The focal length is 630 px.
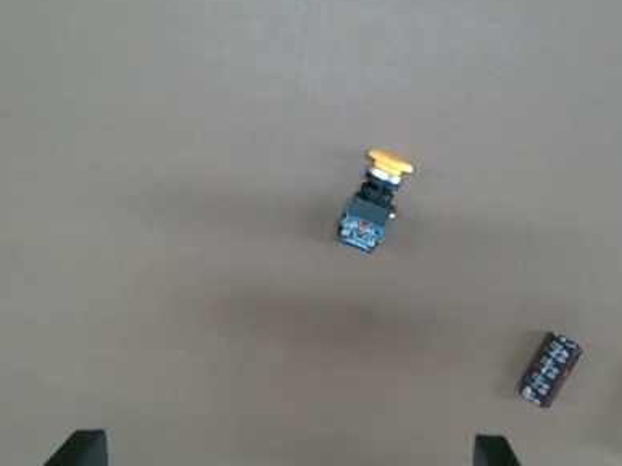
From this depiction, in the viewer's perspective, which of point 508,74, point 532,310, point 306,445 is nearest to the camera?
point 508,74

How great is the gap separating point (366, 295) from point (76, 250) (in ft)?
0.847

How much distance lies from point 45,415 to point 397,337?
13.14 inches

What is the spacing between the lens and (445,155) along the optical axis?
524 millimetres

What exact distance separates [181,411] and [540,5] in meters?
0.474

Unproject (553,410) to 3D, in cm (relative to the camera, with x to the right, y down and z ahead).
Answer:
(22.5, 16.4, 56.8)

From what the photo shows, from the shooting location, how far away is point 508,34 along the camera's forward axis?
19.73 inches

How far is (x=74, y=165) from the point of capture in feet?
1.770

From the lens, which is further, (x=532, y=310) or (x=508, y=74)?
(x=532, y=310)

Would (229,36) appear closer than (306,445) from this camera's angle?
Yes

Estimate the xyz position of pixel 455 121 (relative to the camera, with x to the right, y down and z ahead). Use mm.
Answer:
(121, -93, 518)

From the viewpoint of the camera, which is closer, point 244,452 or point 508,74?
point 508,74

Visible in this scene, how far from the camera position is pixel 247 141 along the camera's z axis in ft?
1.736

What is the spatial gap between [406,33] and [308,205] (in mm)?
165

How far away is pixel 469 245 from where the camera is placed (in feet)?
1.770

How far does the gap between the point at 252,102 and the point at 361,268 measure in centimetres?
17.0

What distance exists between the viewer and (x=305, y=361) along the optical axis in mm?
568

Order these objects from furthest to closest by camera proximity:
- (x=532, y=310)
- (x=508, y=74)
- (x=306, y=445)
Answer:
(x=306, y=445), (x=532, y=310), (x=508, y=74)

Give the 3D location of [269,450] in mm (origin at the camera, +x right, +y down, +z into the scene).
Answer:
(-38, 204, 588)

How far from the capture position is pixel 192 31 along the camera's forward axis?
0.512m

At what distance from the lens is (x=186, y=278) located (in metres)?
0.557

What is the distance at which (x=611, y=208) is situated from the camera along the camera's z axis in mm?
527

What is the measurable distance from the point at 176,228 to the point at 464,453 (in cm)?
33.8
